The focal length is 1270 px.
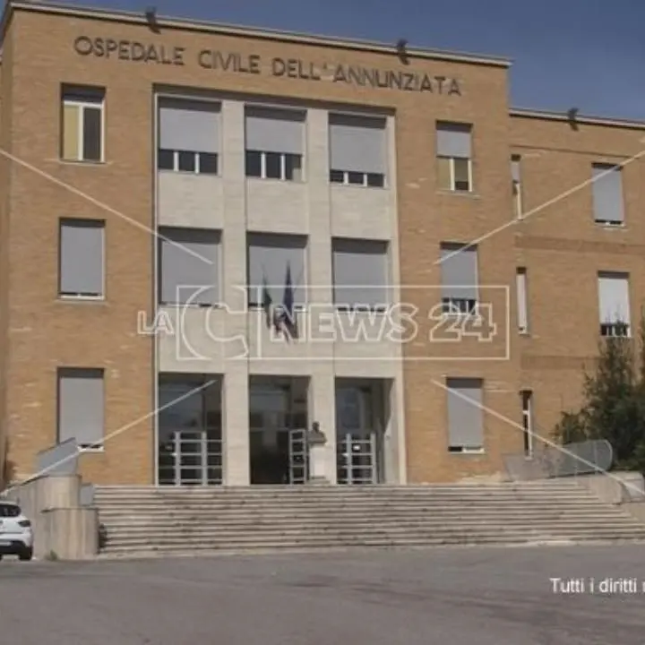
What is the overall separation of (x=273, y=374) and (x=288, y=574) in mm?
16216

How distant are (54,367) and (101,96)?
23.9ft

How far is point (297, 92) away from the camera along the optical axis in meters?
34.9

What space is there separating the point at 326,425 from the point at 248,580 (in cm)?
1736

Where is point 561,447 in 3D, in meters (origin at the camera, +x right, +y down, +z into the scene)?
(6.35, 3.33, 33.88)

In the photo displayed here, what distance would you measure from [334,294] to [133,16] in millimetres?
9138

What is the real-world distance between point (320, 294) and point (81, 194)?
22.7 ft

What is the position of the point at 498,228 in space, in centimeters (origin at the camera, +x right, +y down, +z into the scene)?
(511, -272, 3694)

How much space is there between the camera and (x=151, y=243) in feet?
108

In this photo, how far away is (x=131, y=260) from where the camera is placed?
32781mm

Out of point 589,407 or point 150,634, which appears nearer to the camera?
point 150,634

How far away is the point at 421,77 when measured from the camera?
36.6 meters

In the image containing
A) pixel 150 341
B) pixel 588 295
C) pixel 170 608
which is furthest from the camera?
pixel 588 295

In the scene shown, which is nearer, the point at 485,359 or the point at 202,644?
the point at 202,644

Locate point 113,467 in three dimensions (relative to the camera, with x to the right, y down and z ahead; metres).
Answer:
(-5.20, 3.60, 31.64)

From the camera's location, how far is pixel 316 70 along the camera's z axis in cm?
3525

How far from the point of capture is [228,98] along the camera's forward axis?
113 ft

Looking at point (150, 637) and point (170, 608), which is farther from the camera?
point (170, 608)

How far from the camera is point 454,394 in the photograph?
35.4 meters

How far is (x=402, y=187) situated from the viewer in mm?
35781

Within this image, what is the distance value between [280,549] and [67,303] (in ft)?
33.2

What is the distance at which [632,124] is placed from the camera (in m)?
41.1

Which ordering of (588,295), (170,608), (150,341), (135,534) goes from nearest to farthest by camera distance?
(170,608) → (135,534) → (150,341) → (588,295)
